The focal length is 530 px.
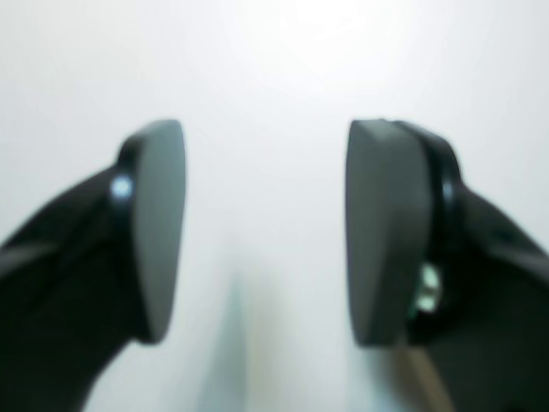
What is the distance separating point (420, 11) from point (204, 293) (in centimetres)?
12.4

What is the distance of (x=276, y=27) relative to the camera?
190 mm

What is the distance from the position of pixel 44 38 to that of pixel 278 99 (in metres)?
0.101

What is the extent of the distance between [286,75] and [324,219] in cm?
5.3

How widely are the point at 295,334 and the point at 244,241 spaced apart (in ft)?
0.121

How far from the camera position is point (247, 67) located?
0.629ft

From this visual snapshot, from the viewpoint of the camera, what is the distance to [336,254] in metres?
0.184

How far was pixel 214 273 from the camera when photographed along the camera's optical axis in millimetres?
194

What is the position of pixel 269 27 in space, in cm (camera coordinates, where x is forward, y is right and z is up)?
(19.0, -0.2, 6.5)

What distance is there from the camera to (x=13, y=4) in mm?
214

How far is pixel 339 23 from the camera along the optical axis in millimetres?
184

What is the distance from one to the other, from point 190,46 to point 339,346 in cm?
12.1

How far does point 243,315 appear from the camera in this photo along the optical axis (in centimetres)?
19.1

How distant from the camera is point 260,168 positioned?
7.49 inches

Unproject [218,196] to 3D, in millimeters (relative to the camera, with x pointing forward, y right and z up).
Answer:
(194, -20, 4)

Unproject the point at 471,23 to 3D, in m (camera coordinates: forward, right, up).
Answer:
(0.174, 0.065, 0.060)

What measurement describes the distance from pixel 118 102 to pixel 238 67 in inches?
1.94

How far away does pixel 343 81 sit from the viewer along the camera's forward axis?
0.603 feet
